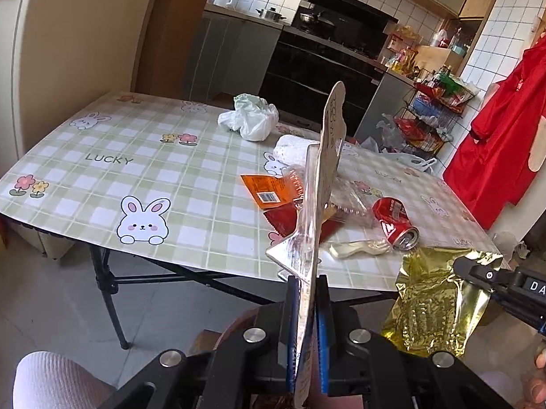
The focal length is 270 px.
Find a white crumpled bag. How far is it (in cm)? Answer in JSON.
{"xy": [249, 117], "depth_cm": 55.1}
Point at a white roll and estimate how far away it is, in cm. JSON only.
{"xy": [289, 146], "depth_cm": 50.4}
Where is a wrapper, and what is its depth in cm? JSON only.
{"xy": [431, 308], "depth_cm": 22.6}
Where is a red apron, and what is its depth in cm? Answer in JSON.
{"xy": [511, 131], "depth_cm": 81.3}
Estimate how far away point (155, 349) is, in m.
0.59
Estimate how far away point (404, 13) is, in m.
2.05
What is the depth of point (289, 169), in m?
0.51
